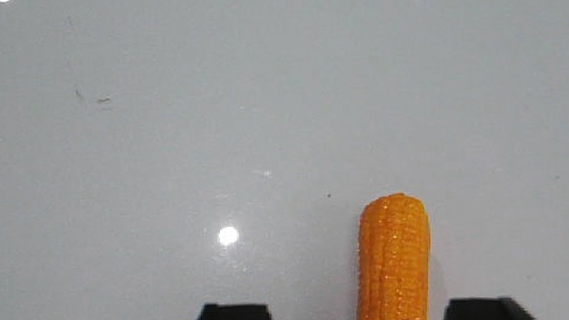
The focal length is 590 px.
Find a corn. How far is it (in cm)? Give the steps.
Location: (393, 241)
Edges: (357, 311), (426, 312)
Span in pixels = √((426 − 357)² + (312 − 311)²) = 69 px
Actual span ≈ 3.8 cm
Depth = focal length × actual span / span in pixels = 590 × 3.8 / 69 = 32.5 cm
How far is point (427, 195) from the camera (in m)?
0.409
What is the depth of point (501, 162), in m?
0.425
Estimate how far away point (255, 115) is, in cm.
45.4
